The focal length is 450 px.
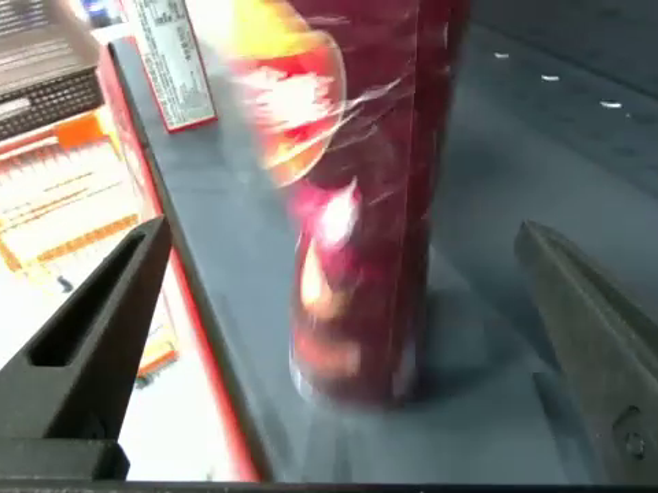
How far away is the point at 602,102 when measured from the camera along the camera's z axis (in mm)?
309

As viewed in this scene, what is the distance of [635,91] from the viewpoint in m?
0.286

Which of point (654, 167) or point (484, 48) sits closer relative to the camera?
point (654, 167)

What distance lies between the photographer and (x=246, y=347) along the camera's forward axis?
0.820 feet

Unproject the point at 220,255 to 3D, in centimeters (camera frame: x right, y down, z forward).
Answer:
(-7.5, 0.6, 30.2)

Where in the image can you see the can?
(366,206)

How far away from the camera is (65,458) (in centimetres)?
5.9

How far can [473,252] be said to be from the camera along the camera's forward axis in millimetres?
296

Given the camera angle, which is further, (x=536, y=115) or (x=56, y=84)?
(x=56, y=84)

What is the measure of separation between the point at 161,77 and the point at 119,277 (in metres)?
0.319

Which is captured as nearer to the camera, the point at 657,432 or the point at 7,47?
the point at 657,432

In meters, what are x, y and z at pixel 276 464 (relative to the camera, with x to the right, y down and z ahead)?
(-0.025, 0.101, 0.206)

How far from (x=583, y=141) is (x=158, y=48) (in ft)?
1.087

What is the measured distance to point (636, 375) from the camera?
0.078 meters

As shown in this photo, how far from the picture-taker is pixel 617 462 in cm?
8.4

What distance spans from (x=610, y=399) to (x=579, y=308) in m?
0.018

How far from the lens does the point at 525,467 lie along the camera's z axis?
0.670 ft

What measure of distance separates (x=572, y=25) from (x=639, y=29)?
0.160 ft
